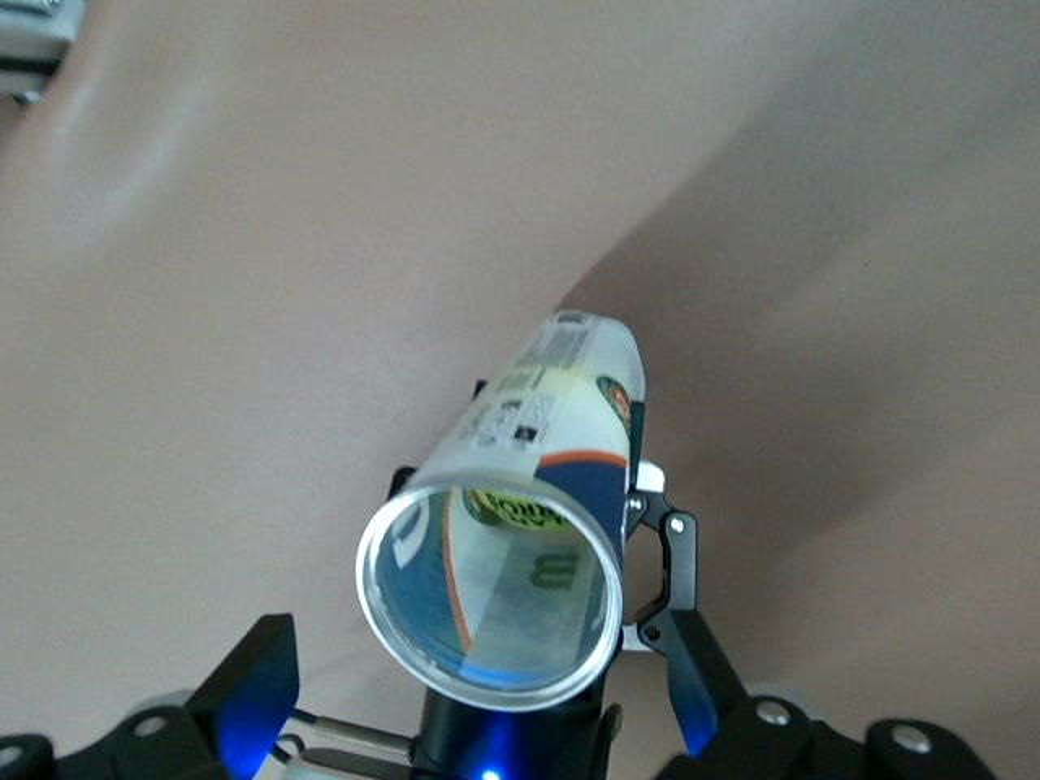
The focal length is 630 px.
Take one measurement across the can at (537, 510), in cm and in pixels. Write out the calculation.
Actual span ≈ 6.4 cm
Edge pixels: (393, 496), (623, 519)
Span in the image = √((623 − 393)² + (519 − 496)²) = 231 px
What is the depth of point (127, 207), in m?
0.38
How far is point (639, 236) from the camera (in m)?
0.33
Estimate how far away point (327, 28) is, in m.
0.32
